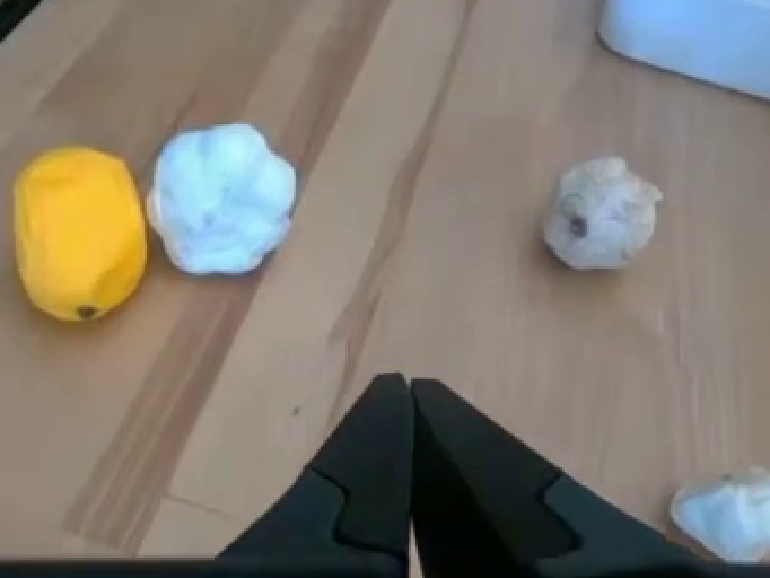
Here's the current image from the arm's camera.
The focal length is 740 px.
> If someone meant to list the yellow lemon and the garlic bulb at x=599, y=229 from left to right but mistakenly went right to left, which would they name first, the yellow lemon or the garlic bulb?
the garlic bulb
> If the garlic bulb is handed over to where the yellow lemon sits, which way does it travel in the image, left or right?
left
